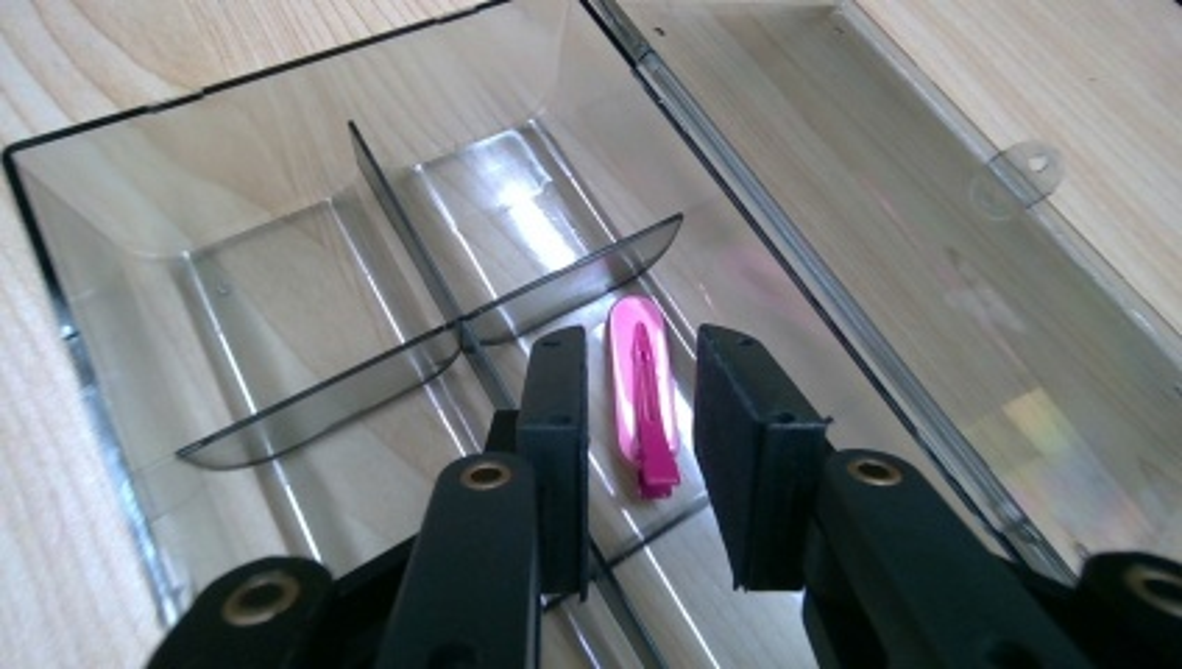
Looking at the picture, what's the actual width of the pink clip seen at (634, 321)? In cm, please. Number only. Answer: 1.3
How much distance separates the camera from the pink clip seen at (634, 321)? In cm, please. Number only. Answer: 15.6
